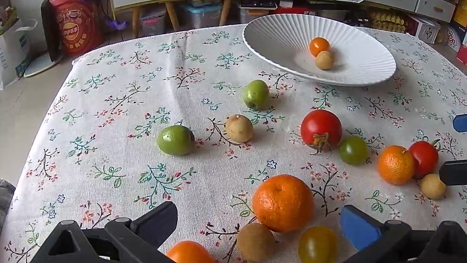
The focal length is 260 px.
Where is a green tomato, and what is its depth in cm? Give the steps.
Pixel: (174, 140)
Endpoints: (175, 125), (175, 155)
Span in pixels = 155 - 125 = 30 px
Real span ≈ 2.6 cm
Distance = focal length · real span / span in pixels = 260 · 2.6 / 30 = 22.5 cm
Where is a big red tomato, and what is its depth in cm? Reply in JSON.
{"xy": [320, 126], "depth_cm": 21.7}
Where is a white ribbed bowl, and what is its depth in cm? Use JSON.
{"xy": [280, 40], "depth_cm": 34.5}
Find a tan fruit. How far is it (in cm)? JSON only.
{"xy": [432, 186], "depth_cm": 19.8}
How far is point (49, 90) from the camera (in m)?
0.82
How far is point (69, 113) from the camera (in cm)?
25.3
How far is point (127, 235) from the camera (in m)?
0.08
